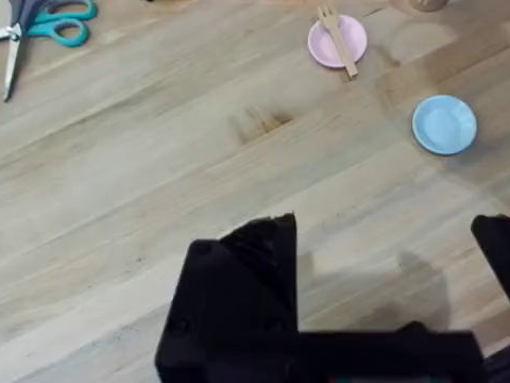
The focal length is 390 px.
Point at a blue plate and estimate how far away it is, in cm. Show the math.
Pixel: (443, 120)
Edge pixels: (412, 125), (476, 125)
Apparent span = 476 − 412 = 64 px
Physical span ≈ 7.9 cm
Depth = focal length × physical span ÷ apparent span = 390 × 7.9 ÷ 64 = 48.1 cm
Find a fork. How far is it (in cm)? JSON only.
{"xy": [327, 17], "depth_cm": 52.8}
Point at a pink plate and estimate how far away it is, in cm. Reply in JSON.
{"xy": [320, 43], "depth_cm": 52.7}
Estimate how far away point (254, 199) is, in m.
0.487
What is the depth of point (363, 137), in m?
0.499
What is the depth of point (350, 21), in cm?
52.5
